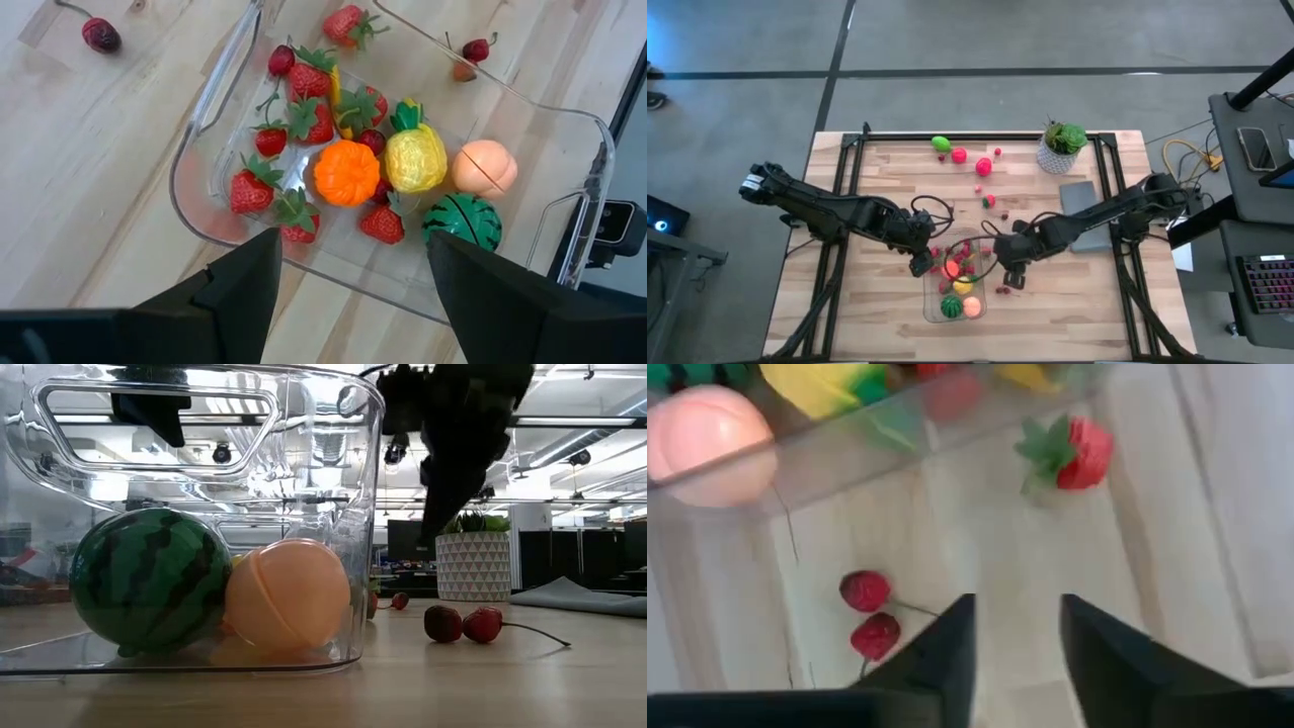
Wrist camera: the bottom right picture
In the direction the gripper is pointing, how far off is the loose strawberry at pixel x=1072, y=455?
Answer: 81mm
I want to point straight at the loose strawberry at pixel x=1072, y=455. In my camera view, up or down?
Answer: Up
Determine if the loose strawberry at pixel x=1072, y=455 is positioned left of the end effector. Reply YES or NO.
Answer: NO
